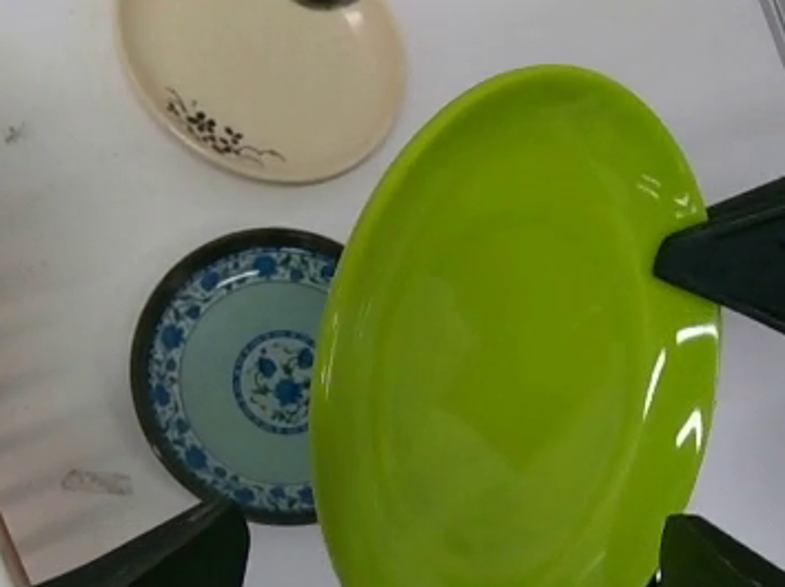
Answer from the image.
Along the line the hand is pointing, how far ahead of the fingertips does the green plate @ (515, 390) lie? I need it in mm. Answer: 72
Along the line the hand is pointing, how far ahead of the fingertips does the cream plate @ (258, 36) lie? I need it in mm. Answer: 370
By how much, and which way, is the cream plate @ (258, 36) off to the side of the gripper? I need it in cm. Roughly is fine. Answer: left by 12
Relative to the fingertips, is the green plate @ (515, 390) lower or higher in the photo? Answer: Higher.
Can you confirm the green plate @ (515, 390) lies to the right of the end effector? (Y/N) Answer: Y.
